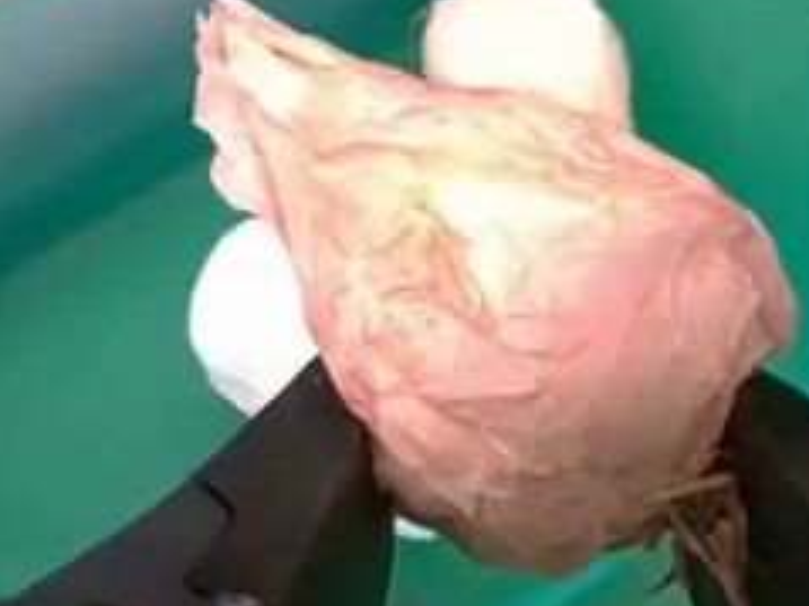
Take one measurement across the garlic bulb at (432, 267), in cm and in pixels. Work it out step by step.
Real span ≈ 3.3 cm
Endpoints: (313, 334), (651, 146)
Apparent span = √((651 − 313)² + (334 − 146)²) = 387 px
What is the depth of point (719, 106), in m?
0.208
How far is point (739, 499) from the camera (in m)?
0.086
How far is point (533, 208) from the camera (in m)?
0.087
